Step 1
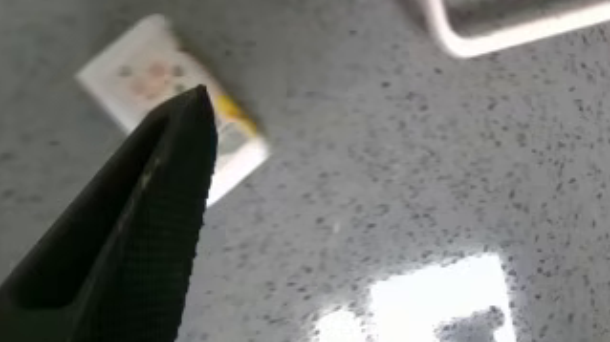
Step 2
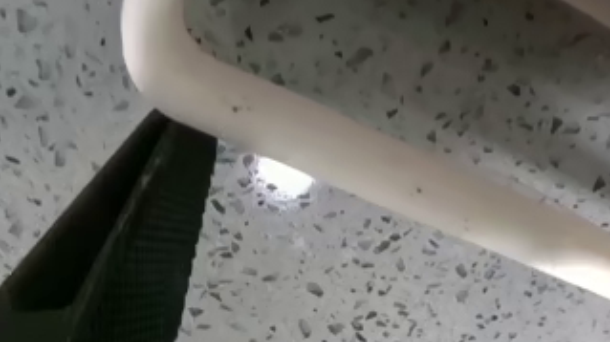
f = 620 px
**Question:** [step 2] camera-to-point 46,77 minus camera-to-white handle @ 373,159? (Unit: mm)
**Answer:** 27 millimeters

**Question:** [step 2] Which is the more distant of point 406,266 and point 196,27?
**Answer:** Point 406,266

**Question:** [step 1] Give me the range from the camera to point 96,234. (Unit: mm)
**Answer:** 95 millimeters

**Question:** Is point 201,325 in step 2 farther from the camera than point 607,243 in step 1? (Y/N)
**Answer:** N

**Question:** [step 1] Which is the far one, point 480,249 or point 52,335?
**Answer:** Point 480,249

